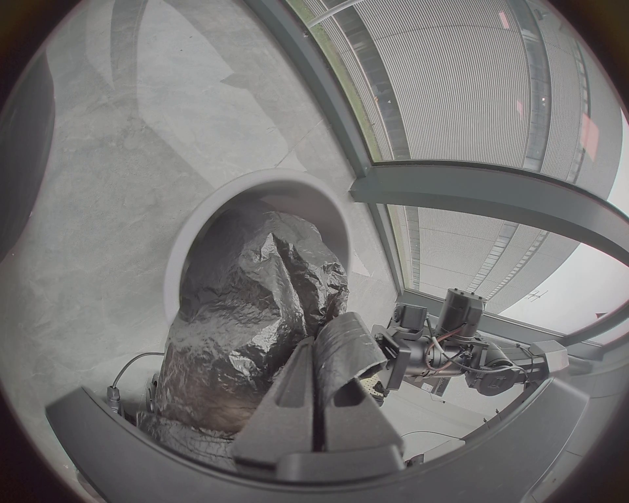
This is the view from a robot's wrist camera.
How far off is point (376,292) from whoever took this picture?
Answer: 113 centimeters
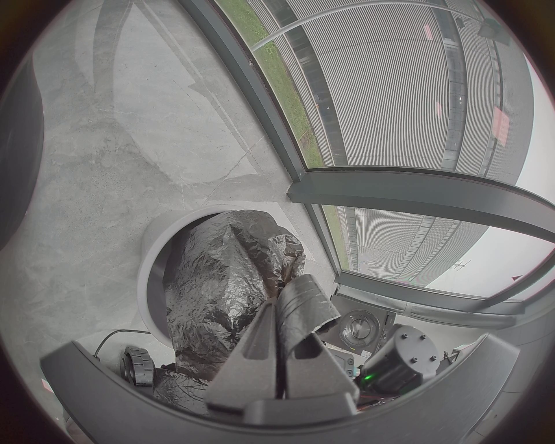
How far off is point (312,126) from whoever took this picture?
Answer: 52 centimeters
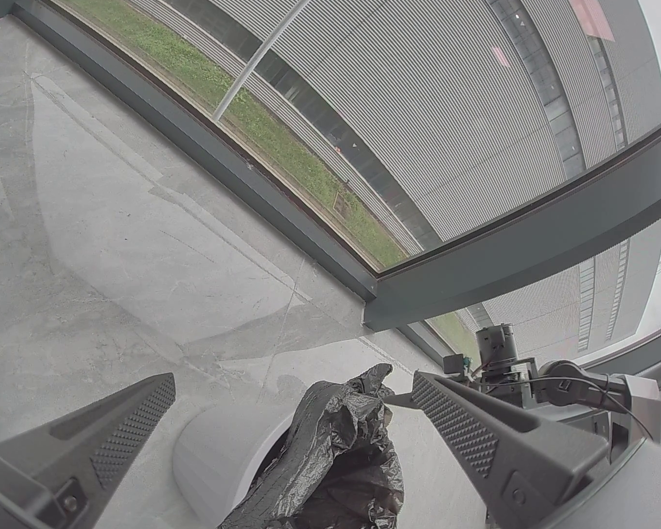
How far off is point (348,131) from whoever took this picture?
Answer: 52 centimeters
